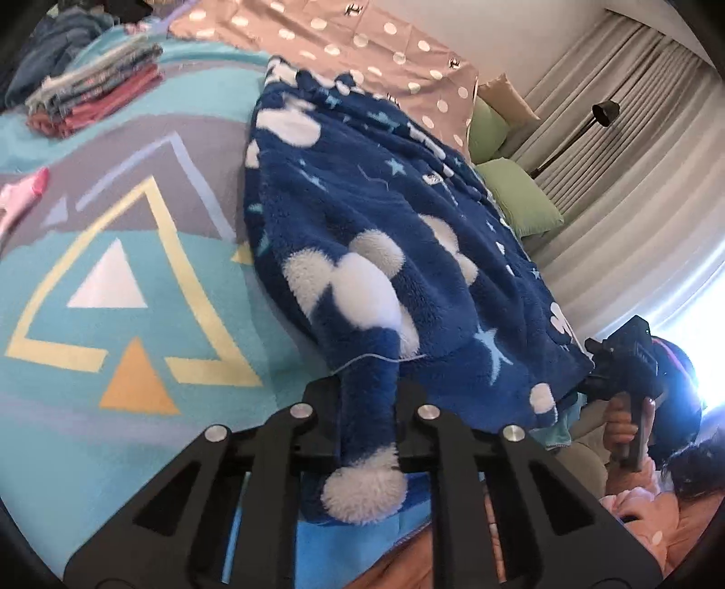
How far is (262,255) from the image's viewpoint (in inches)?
5.64

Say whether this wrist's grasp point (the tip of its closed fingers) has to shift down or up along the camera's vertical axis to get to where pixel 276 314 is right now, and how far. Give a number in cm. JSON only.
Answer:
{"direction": "up", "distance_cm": 2.1}

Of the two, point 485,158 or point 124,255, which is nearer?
point 124,255

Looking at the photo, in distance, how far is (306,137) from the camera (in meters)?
0.214

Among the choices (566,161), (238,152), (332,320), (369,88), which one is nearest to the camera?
(332,320)

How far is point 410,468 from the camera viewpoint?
0.214 ft

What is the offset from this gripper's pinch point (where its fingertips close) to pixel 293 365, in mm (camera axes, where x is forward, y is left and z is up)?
(-2, 33, -3)

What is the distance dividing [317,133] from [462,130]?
50.69 inches

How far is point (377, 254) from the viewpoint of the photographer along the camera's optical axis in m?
0.127

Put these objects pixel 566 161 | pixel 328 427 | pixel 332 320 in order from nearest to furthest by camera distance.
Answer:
pixel 328 427 < pixel 332 320 < pixel 566 161

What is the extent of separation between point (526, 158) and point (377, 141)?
1567 millimetres

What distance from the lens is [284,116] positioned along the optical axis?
0.221 m

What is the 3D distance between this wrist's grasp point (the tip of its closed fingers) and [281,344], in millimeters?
40

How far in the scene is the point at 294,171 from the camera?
0.155m

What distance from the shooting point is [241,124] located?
0.708ft

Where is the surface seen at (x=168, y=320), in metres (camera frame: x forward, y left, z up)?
(0.104, 0.089, -0.015)

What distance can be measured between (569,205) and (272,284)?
5.082 feet

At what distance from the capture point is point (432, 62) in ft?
3.313

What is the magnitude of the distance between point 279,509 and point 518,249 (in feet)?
1.511

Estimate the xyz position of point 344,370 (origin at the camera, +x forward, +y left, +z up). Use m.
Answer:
(0.094, 0.006, -0.029)

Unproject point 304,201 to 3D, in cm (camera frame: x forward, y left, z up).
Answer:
(14.0, 3.1, 4.6)

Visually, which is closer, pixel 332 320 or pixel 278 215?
pixel 332 320

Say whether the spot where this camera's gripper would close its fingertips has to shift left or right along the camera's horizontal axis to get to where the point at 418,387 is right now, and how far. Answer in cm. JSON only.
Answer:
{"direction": "right", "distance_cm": 2.0}

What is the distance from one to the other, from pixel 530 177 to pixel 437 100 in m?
0.640

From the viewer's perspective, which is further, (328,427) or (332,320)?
(332,320)

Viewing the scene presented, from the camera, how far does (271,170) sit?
15.0cm
